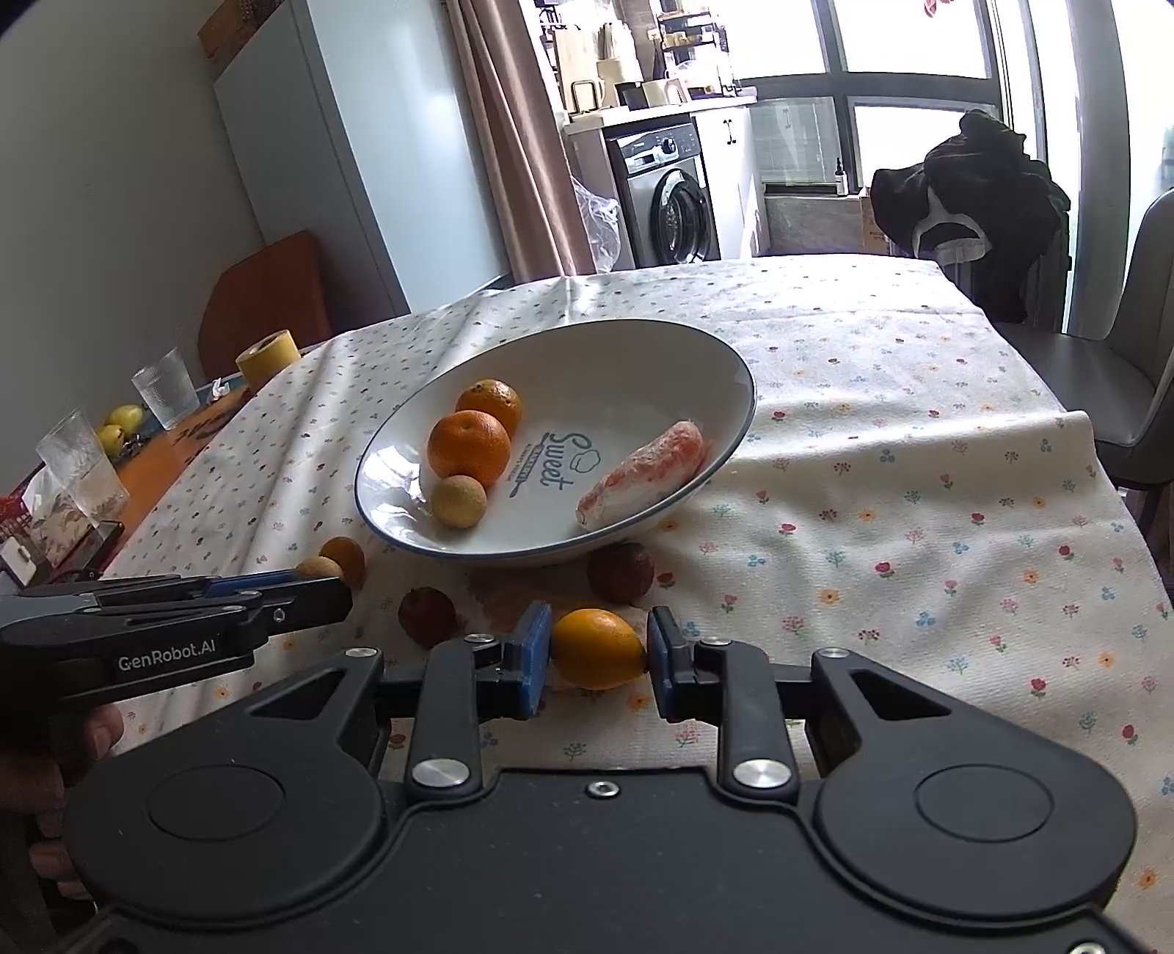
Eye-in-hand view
The real width of the small orange fruit at (467, 442) is roughly 4.3 cm.
Looking at the peeled pomelo segment and the plate, the camera sits closer to the peeled pomelo segment.
The image puts the small brownish fruit at (621, 571) at a depth of 20.6 cm.
From the lens, the small orange fruit at (467, 442) is about 26.8 cm away.
